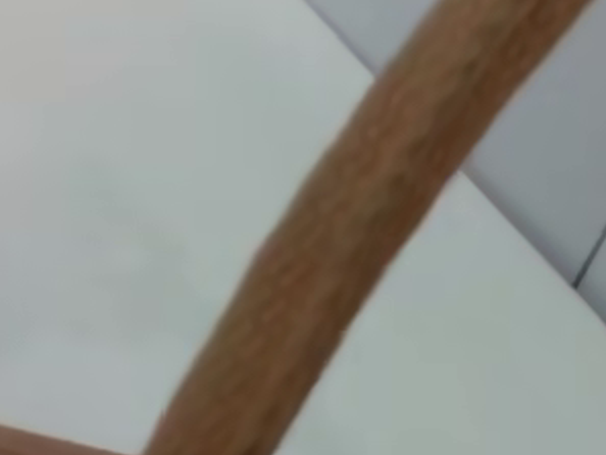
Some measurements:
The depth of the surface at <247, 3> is 63.3 centimetres.
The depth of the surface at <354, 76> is 60.0 centimetres.
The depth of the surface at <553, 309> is 49.8 centimetres.
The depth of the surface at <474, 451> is 41.7 centimetres.
